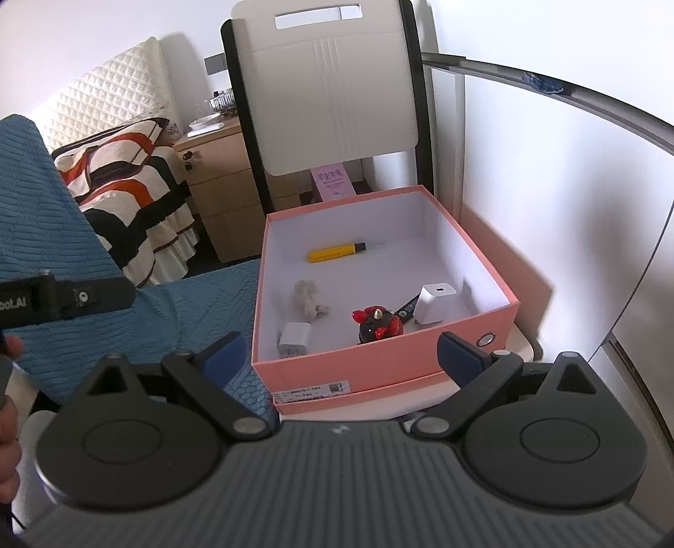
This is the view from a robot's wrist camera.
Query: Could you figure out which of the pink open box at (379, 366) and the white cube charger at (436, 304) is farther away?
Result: Farther: the white cube charger
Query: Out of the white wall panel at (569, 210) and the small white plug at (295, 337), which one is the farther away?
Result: The small white plug is more distant.
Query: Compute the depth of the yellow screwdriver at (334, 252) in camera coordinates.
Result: 0.622 m, roughly.
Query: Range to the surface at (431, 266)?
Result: The surface at (431, 266) sits about 0.571 m away.
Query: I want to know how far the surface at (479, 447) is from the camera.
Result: I'd estimate 0.047 m.
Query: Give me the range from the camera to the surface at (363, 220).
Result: Roughly 0.609 m from the viewpoint.
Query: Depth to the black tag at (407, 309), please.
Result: The depth is 0.483 m.
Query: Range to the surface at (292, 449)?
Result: 0.049 m.
